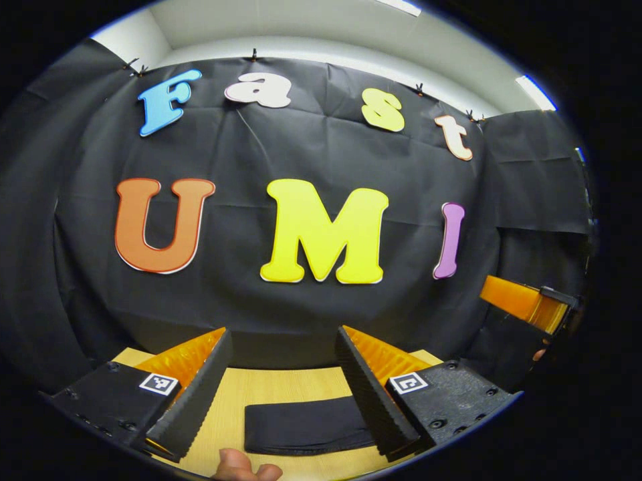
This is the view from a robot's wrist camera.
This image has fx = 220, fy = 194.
If I'm looking through this camera, how far away is the pale wooden desk at (283, 387)? -> about 0.516 m
Is the point at (394, 307) set back farther from the camera than the point at (133, 282)? Yes or no? -> yes
The point at (115, 328) to the pale wooden desk at (283, 387), how far? -> about 0.588 m
what is distance of the point at (283, 391) to the camera -> about 0.500 m
